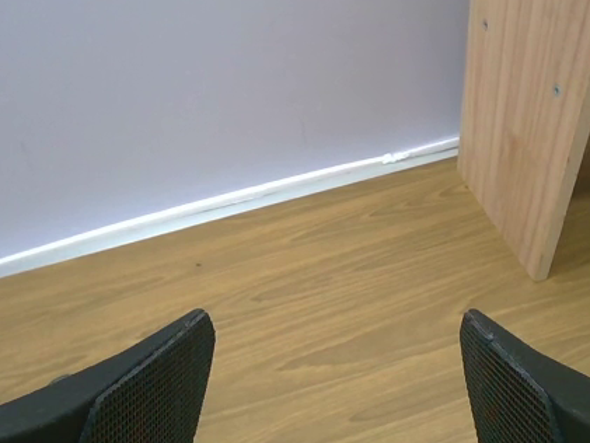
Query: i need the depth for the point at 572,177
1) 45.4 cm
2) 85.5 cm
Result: 1) 45.4 cm
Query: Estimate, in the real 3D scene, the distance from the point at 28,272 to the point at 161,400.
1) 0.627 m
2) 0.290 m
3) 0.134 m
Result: 1) 0.627 m
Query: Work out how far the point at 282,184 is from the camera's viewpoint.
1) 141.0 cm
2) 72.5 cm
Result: 2) 72.5 cm
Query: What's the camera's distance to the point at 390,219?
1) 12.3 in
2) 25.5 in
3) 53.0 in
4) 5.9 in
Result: 2) 25.5 in
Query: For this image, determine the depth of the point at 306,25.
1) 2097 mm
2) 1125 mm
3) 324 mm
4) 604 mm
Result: 4) 604 mm
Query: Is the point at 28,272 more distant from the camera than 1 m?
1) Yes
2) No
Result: 2) No
